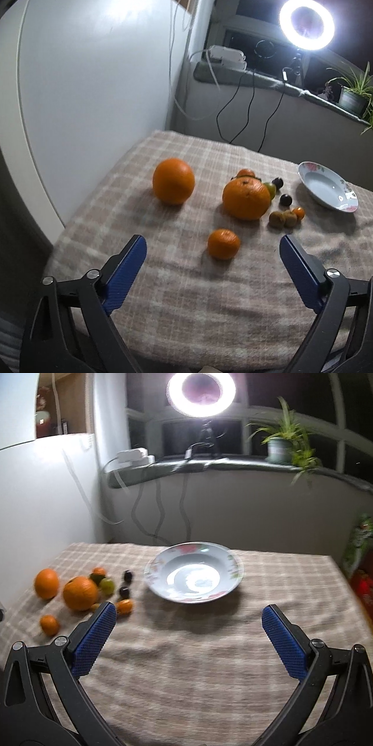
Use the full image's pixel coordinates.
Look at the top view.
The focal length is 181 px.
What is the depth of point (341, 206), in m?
0.345
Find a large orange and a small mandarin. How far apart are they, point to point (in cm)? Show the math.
Large orange: at (173, 180), depth ≈ 25.0 cm
Small mandarin: at (224, 243), depth ≈ 20.7 cm
Offset in the image plane ≈ 10.2 cm
Depth offset = 25.0 − 20.7 = 4.3 cm
Straight-line distance = √(offset in the image plane² + depth offset²) = √(10.2² + 4.3²) = 11.1 cm
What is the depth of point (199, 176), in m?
0.347
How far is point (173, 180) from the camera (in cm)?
25.0
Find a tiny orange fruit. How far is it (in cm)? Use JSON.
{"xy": [298, 213], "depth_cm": 29.4}
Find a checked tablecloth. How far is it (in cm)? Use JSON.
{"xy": [187, 296], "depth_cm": 17.2}
